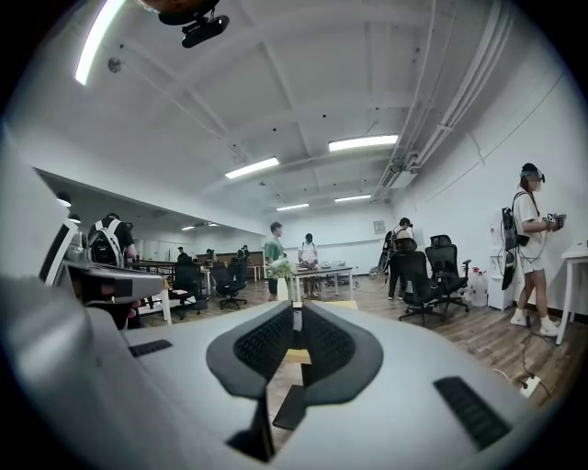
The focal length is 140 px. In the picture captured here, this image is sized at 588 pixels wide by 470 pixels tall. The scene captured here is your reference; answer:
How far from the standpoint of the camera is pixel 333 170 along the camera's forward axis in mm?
4030

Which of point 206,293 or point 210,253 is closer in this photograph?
point 206,293

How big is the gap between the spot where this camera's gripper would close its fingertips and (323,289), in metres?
4.386

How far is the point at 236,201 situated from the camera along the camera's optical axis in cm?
475.9

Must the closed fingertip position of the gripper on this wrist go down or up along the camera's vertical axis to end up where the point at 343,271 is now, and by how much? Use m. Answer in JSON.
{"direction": "down", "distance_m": 0.696}

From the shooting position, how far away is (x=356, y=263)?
5690 millimetres

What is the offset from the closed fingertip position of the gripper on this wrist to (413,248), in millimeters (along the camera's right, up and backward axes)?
(1400, -112, -1262)

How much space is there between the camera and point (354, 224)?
5.798m

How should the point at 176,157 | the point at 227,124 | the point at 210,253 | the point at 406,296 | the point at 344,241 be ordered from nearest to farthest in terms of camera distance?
the point at 406,296
the point at 227,124
the point at 176,157
the point at 210,253
the point at 344,241

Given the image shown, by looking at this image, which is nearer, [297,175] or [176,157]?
[176,157]

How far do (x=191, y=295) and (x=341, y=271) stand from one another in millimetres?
3021

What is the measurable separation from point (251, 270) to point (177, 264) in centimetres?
434.5

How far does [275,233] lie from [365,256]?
15.768 feet

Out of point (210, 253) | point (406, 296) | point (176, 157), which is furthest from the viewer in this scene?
point (210, 253)

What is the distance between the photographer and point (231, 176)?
109.84 inches

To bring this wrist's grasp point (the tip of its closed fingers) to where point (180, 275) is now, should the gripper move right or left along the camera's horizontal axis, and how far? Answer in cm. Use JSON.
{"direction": "left", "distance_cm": 243.3}

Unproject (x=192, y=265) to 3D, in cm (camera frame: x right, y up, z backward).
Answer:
(-223.7, -66.8, -252.4)

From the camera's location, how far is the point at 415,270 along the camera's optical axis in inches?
54.11

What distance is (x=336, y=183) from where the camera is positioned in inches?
187.12

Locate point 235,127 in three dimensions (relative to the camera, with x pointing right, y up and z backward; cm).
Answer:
(-132.1, 231.3, -240.3)

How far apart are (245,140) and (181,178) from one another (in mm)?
1925

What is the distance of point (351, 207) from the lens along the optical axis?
231.68 inches

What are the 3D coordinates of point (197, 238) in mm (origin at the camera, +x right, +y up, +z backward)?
(-5049, -185, -6127)

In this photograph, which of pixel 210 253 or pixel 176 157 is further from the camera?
pixel 210 253

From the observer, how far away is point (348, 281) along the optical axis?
468.0 centimetres

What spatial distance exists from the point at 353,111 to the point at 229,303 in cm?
513.2

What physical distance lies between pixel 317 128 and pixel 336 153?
0.856 m
